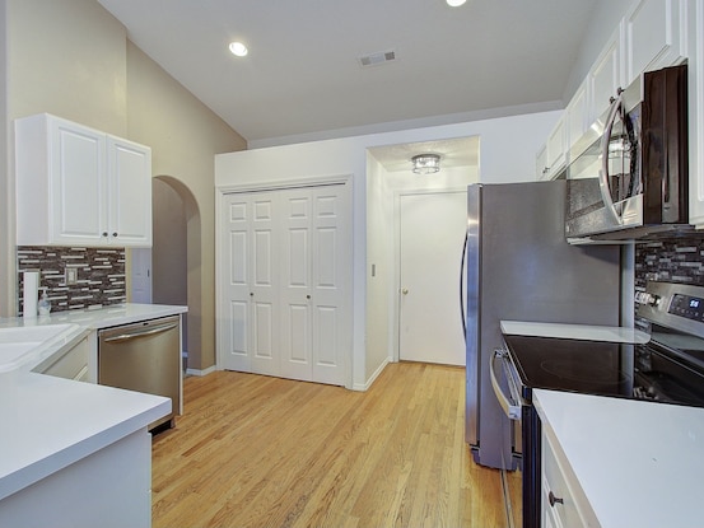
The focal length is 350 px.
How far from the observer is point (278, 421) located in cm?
268

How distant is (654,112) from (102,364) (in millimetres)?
2698

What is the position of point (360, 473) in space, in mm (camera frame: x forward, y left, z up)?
(2055, -49, -1247)

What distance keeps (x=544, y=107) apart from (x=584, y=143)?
243cm

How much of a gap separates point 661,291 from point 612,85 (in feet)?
2.79

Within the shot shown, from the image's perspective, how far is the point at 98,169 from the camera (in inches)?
89.4

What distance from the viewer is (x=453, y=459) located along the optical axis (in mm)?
2203

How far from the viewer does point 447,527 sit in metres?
1.65

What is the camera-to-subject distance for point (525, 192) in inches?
80.9

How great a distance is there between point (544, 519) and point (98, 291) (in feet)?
9.85

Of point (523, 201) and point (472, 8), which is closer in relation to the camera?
point (523, 201)

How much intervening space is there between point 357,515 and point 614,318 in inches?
67.6

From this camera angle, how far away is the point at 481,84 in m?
3.33

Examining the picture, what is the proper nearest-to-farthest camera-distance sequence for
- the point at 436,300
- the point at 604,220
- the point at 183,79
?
the point at 604,220 → the point at 183,79 → the point at 436,300

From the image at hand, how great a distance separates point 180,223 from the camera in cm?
444

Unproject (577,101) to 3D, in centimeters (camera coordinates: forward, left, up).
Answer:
(189, -121, 88)

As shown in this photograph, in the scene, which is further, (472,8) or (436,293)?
(436,293)

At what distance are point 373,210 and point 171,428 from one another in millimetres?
2556

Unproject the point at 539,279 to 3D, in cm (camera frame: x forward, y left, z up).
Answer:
(203, -108, -9)

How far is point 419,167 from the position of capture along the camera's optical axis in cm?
352

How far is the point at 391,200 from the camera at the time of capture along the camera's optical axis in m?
4.20

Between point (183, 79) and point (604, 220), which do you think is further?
point (183, 79)

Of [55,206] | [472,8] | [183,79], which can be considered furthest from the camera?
[183,79]
